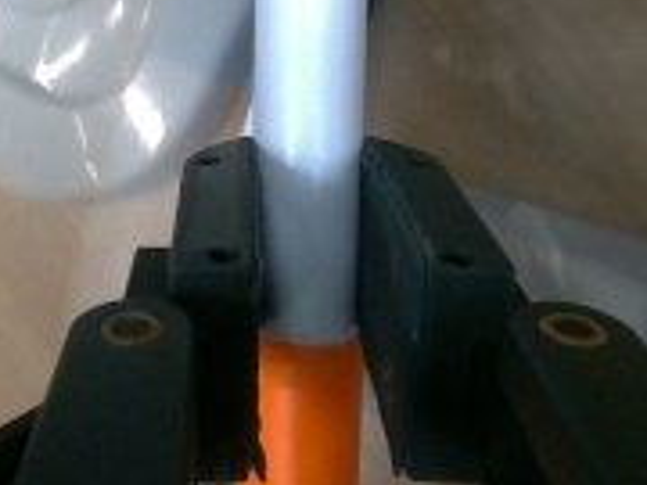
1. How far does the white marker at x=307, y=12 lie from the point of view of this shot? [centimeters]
The z-distance from the camera to the white marker at x=307, y=12 is 9.5 centimetres.
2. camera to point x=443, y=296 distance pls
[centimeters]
The camera is separated from point x=443, y=296 by 7.6 centimetres.
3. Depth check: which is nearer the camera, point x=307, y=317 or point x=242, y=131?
Comparing point x=307, y=317 with point x=242, y=131, the nearer to the camera is point x=307, y=317.
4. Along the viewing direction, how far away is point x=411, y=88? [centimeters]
Measured from the camera, point x=411, y=88 is 15.9 centimetres away.
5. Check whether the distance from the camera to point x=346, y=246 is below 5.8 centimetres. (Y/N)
N
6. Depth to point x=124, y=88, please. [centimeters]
From the viewpoint of this photo, point x=124, y=88 is 16.3 centimetres away.
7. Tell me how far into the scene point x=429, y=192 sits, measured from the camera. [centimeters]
Point x=429, y=192 lies at roughly 8.9 centimetres from the camera.
